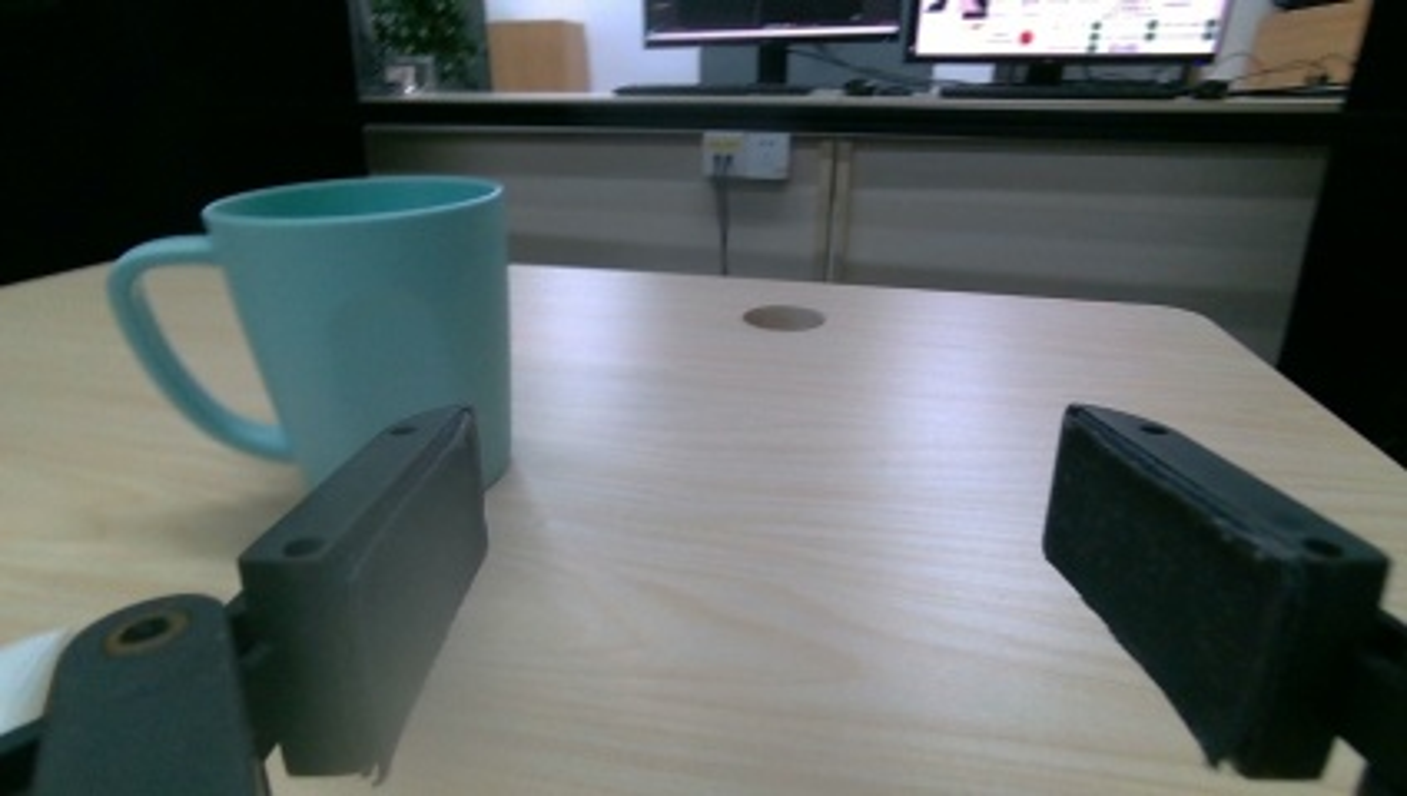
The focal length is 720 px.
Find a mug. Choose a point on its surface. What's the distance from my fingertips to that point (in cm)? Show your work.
Where the fingertips would meet: at (759, 439), depth ≈ 11.2 cm
Mug: at (360, 260), depth ≈ 19.7 cm
Forward = object depth - fingertip depth = 19.7 - 11.2 = 8.5 cm
Right of the fingertips ≈ -10.3 cm
Down from the fingertips ≈ -4.4 cm
Distance = sqrt(forward^2 + right^2 + down^2) = sqrt(8.5^2 + (-10.3)^2 + (-4.4)^2) = 14.1 cm
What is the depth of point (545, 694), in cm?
17.1
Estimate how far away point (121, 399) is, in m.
0.330
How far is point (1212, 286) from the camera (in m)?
1.190
